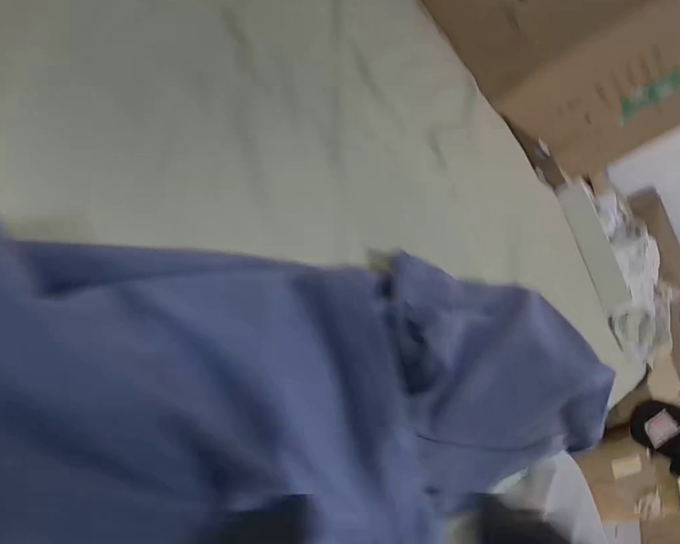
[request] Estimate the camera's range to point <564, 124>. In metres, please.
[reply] Looking through the camera, point <564, 124> is about 0.754 metres away.
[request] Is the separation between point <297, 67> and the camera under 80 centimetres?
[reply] Yes
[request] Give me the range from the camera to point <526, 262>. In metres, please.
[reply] The distance between the lens and point <526, 262> is 0.428 metres.
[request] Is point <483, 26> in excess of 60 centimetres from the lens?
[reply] Yes
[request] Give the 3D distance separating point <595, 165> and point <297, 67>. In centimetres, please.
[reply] The 3D distance between point <595, 165> and point <297, 67> comes to 97.9 centimetres.
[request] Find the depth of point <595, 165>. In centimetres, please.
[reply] In this image, the depth of point <595, 165> is roughly 91.3 centimetres.
